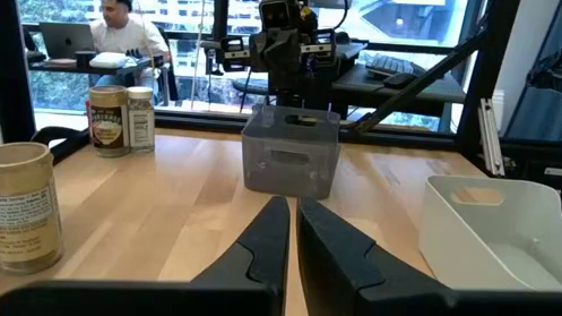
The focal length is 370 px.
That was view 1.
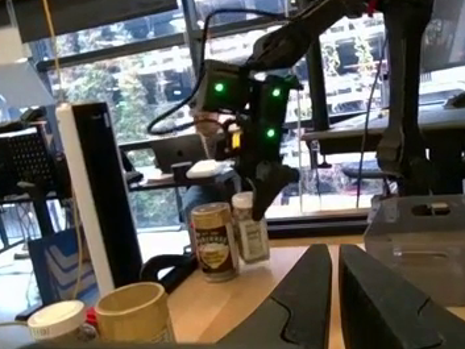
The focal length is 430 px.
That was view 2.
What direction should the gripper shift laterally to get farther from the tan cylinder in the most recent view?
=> right
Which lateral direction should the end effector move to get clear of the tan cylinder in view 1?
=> right
